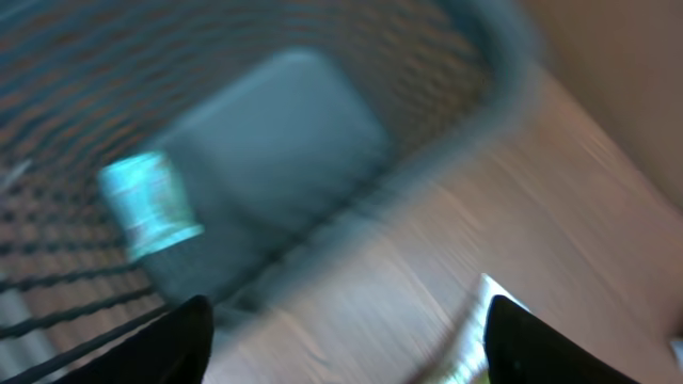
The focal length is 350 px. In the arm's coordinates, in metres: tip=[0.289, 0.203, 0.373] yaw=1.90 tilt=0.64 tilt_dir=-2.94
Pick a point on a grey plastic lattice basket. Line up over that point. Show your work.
Grey plastic lattice basket: pixel (306, 100)
Where the gripper would land: (314, 268)
Gap right in the picture ≈ -0.017 m
Gap up in the picture ≈ 0.229 m
Picture right, in the arm's axes = (cos(yaw), sin(yaw)) = (cos(1.90), sin(1.90)) = (-0.323, 0.946)
Picture up, in the arm's axes = (-sin(yaw), cos(yaw)) = (-0.946, -0.323)
Move = gap right × picture right + gap up × picture up = -0.017 × (-0.323, 0.946) + 0.229 × (-0.946, -0.323) = (-0.211, -0.090) m
Goal = tip + move = (0.289, 0.203) + (-0.211, -0.090) = (0.078, 0.113) m
Distance to move = √((-0.211)² + (-0.090)²) = 0.229 m
Lined up already (within 0.02 m)? 0.229 ≥ 0.02, so no
